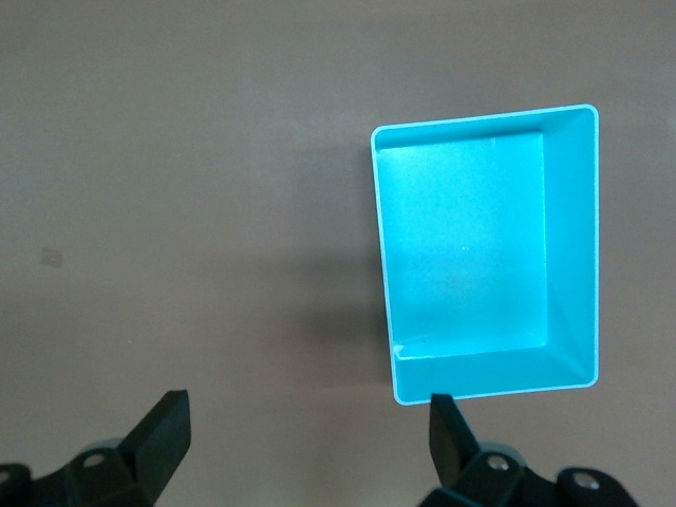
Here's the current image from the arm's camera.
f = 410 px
Q1. How far into the scene is pixel x=276, y=208, counting from the camera (millimeters)? A rough figure will do.
A1. around 544 millimetres

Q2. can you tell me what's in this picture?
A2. a bright blue rectangular bin sits on a plain grayish surface, with two black gripper fingers poking in at the bottom.

Q3. Quick one: depth of pixel x=127, y=447 (millimeters)? A rough figure will do.
A3. around 114 millimetres

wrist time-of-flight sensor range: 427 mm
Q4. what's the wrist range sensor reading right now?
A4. the wrist time-of-flight sensor reads 427 mm.

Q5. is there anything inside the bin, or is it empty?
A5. it's empty

Q6. Need the camera-distance difference: pixel x=406, y=470 minus pixel x=583, y=37. [millimeters] A rough figure will do.
A6. around 101 millimetres

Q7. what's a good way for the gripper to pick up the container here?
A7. pinch one of its thin side walls at the rim and lift slowly so it doesn't tip.

Q8. Compared with the blue box @ x=570, y=243, is pixel x=108, y=470 farther from the camera?
A8. no

